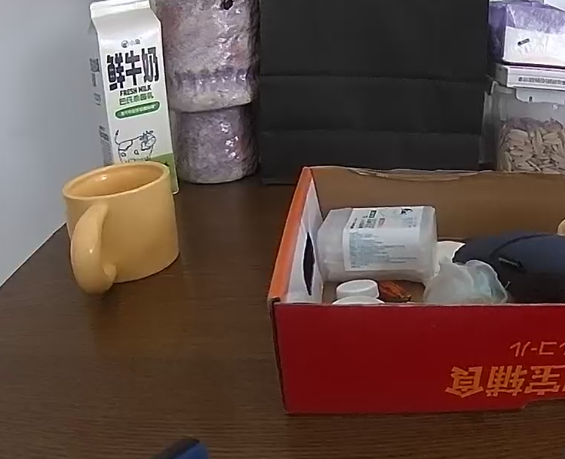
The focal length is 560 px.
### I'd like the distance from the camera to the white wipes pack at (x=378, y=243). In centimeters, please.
It's about 39.1 centimeters away.

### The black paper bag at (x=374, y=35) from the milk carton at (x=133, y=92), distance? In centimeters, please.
I'd say 26.8 centimeters.

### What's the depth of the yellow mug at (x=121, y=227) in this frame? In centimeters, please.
43.4 centimeters from the camera.

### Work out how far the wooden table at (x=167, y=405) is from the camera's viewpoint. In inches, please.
I'd estimate 12.2 inches.

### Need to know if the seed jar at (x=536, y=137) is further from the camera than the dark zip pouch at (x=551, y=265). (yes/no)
Yes

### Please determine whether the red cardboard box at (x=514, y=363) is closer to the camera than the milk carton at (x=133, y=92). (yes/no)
Yes

